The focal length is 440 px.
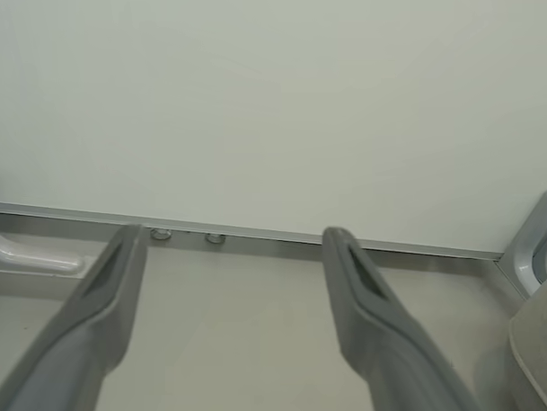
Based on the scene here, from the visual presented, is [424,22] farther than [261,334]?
No

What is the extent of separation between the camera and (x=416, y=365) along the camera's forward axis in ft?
0.23

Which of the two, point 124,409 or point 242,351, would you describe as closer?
point 124,409

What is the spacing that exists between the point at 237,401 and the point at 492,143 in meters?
0.56

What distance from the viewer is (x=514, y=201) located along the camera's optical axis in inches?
32.14

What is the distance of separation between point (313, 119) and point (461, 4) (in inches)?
9.35

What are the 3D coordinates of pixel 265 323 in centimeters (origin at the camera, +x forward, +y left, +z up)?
(70.6, 1.2, -19.0)

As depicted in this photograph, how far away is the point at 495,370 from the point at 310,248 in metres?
0.37

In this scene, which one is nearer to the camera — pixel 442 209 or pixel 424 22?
pixel 424 22

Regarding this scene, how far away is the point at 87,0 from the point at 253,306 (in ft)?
1.68

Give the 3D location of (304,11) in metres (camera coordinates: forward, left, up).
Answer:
(0.573, -0.040, 0.249)

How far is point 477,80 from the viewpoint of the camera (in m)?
0.67

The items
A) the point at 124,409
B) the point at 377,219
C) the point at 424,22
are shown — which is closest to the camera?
the point at 124,409

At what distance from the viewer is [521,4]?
617 millimetres

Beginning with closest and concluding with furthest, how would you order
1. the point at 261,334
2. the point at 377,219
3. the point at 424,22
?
the point at 424,22 < the point at 261,334 < the point at 377,219

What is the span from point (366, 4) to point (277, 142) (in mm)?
219

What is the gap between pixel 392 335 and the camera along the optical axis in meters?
0.07

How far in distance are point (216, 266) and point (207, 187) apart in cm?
16.3

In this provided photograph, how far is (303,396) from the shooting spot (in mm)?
613

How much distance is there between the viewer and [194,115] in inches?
24.76

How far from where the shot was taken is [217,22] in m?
0.56

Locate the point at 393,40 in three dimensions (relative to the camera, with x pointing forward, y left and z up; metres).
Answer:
(0.616, -0.162, 0.224)

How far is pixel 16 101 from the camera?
1.875 feet
